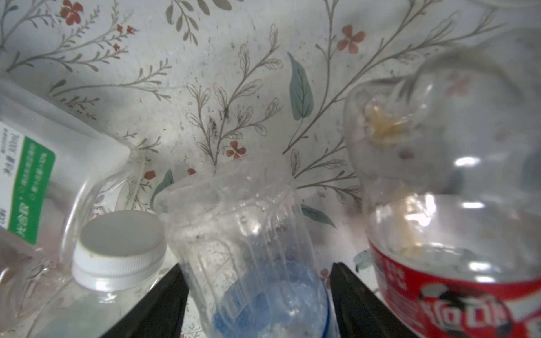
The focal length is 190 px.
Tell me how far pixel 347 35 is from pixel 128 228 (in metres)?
0.153

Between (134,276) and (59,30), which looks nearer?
(134,276)

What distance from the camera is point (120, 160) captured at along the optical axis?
12.7 centimetres

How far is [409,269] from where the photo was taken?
7.2 centimetres

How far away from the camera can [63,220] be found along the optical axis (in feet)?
0.315

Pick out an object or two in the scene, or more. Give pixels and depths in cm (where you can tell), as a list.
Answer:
- red-label bottle [454, 278]: 6.3 cm
- white-capped clear bottle [117, 248]
- clear blue-label bottle [248, 233]

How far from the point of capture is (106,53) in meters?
0.118

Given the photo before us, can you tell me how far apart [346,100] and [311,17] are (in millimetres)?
46

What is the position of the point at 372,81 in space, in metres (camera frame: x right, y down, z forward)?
(0.062, -0.044, 0.105)

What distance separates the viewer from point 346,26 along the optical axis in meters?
0.102

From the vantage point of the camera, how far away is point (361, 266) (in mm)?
127

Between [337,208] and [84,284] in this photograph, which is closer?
[84,284]

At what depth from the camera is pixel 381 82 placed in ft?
0.341

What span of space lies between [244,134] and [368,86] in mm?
75

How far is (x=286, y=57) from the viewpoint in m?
0.108

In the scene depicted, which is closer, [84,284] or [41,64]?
[84,284]

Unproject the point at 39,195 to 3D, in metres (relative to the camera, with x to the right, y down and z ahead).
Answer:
(-0.108, 0.014, 0.092)

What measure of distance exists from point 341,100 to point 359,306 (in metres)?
0.093
